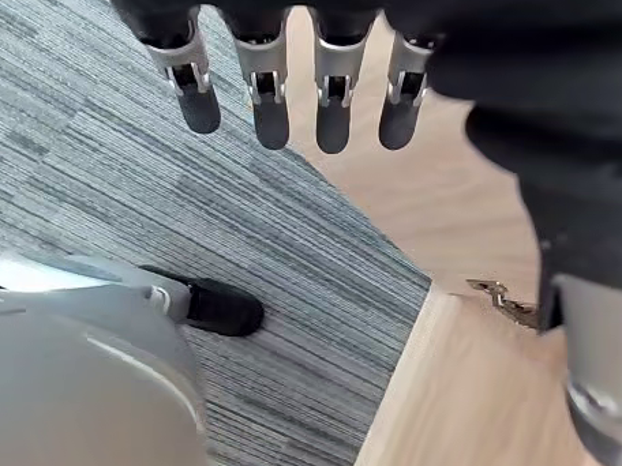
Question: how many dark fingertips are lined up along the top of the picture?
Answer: there are four fingertips along the top.

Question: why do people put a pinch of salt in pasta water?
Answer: to give the pasta flavour

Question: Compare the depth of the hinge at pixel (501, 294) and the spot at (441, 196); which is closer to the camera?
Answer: spot at (441, 196)

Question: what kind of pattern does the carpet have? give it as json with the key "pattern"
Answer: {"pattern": "streaky stripes"}

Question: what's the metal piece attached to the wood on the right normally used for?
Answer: letting a door swing open and shut

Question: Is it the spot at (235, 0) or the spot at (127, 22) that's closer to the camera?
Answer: spot at (235, 0)

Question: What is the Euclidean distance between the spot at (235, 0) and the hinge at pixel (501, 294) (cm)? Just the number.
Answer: 54.8

